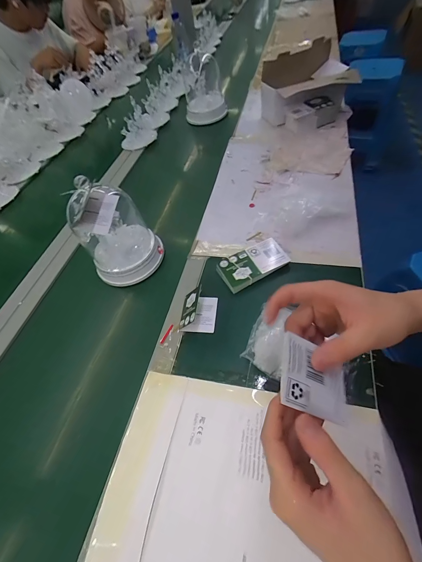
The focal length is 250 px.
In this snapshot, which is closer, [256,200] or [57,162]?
[256,200]

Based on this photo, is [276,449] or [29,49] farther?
[29,49]

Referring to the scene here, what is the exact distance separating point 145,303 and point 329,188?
0.522m

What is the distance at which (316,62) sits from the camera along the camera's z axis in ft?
2.531

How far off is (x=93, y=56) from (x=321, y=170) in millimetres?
1198

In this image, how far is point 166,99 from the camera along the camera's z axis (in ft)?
3.200

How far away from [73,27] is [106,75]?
75.2 cm

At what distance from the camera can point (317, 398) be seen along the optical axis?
0.703ft

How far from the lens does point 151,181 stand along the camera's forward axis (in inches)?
38.61

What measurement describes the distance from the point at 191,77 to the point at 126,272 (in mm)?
765

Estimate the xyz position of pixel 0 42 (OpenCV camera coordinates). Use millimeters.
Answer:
(-886, -1006, 1046)

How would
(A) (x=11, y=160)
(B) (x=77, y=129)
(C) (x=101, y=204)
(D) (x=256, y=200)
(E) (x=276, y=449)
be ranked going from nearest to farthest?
(E) (x=276, y=449)
(C) (x=101, y=204)
(D) (x=256, y=200)
(A) (x=11, y=160)
(B) (x=77, y=129)

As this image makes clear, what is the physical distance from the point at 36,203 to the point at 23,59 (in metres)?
0.835

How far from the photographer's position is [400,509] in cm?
27.6

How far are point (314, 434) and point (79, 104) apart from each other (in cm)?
135.7

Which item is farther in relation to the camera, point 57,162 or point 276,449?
point 57,162

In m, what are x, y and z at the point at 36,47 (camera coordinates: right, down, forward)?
(-0.792, -1.059, 1.125)

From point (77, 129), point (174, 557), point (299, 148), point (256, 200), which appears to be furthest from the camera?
point (77, 129)

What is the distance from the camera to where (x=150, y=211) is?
1050 mm

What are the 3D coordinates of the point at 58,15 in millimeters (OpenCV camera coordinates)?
(-992, -1728, 1615)

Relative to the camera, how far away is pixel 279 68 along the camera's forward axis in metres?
0.746

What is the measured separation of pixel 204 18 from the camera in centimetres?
141.3

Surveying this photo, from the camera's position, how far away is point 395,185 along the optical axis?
60.31 inches
